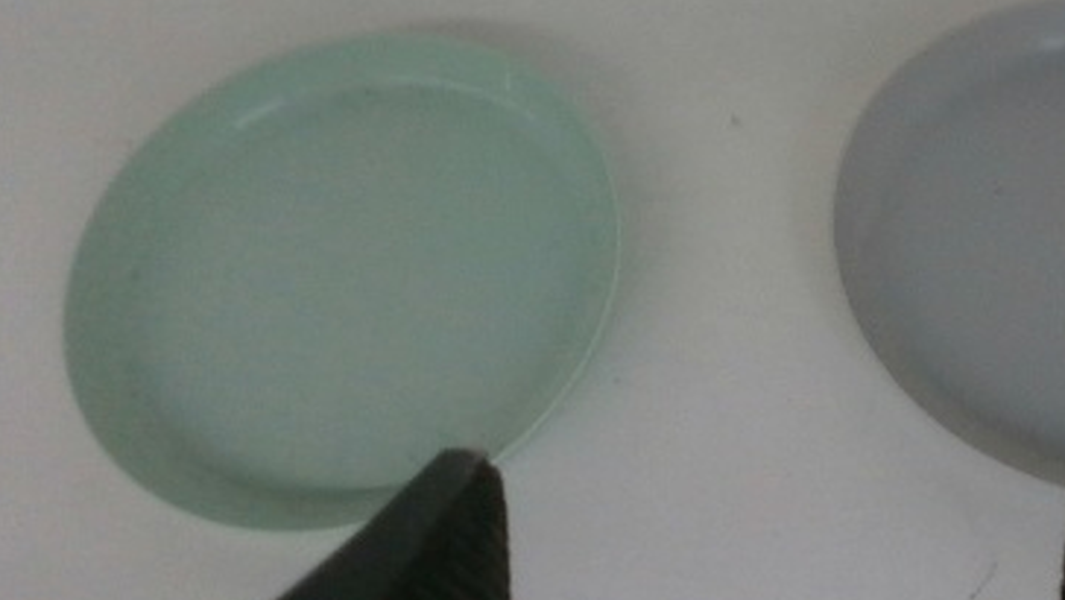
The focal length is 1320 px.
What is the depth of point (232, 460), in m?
0.43
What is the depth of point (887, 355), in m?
0.42
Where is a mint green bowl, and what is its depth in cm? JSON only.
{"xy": [349, 259], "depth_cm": 46.3}
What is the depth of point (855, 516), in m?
0.41
